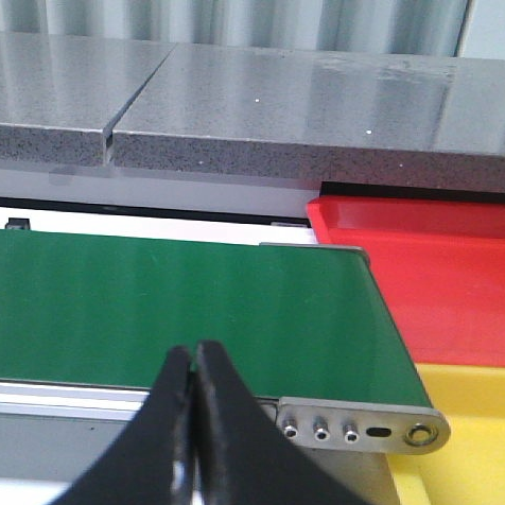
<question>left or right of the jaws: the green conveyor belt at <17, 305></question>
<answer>left</answer>
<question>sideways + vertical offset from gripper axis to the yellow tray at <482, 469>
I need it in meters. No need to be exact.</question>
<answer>right 0.16 m; down 0.16 m</answer>
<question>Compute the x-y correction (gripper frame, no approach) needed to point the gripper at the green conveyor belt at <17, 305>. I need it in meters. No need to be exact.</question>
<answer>left 0.10 m; down 0.07 m</answer>
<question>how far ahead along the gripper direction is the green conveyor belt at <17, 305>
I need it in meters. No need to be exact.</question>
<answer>0.17 m</answer>
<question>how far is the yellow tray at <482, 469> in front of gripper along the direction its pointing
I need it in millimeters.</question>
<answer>140 mm</answer>
